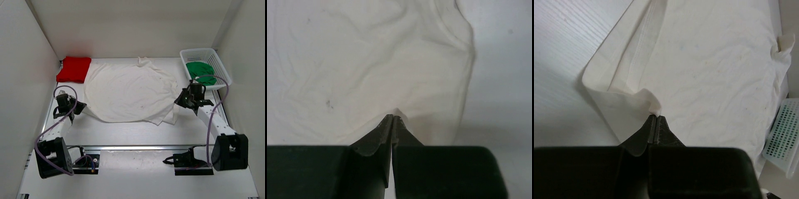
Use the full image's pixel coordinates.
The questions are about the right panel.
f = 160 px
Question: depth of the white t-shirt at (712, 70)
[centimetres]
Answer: Around 31.2 cm

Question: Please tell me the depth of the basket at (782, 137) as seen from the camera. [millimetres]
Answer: Around 653 mm

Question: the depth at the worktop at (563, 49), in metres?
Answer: Around 0.150 m

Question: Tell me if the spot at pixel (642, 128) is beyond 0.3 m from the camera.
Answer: No

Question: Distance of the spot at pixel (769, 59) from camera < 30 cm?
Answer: No

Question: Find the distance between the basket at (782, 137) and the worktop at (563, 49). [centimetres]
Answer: Around 79.1 cm

